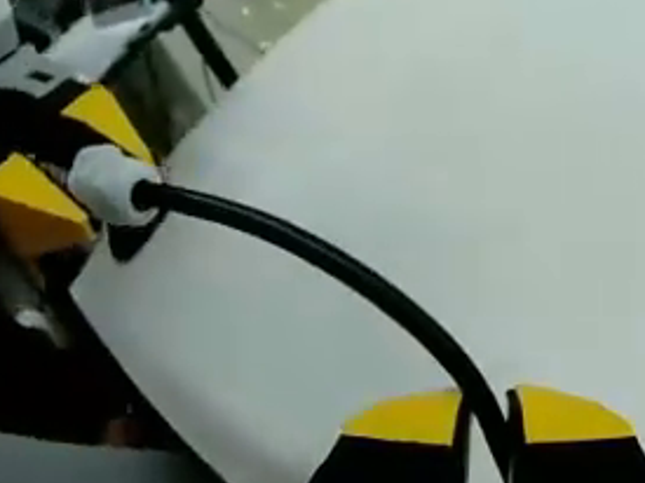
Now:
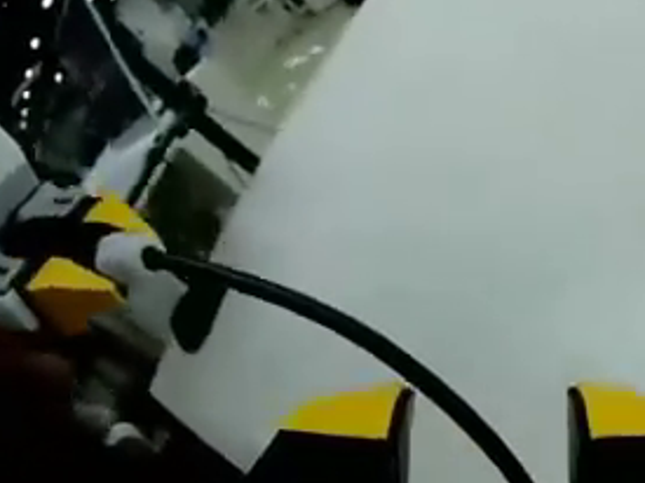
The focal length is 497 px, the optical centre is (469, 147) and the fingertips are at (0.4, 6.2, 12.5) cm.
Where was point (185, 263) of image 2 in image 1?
[179, 196]
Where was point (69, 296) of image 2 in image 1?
[26, 214]
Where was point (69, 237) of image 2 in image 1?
[40, 132]
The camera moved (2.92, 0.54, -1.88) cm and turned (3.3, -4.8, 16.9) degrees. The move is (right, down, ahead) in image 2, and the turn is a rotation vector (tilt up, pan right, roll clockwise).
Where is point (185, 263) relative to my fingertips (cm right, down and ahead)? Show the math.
Same point in image 1: (179, 196)
Lens distortion: too large to triangulate
Depth by eye ≈ 13.4 cm
Right of the camera ≈ -8.9 cm
Down from the camera ≈ 3.6 cm
From the fingertips = (right, down, depth) - fingertips = (-8.9, 3.6, 13.4) - (0.4, 6.2, 12.5) = (-9.3, -2.6, 0.9) cm
Between the fingers? no
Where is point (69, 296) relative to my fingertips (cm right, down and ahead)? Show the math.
Same point in image 1: (26, 214)
Lens distortion: too large to triangulate
Depth by eye ≈ 13.5 cm
Right of the camera ≈ -15.0 cm
Down from the camera ≈ 5.6 cm
From the fingertips = (right, down, depth) - fingertips = (-15.0, 5.6, 13.5) - (0.4, 6.2, 12.5) = (-15.4, -0.6, 1.0) cm
Between the fingers? no
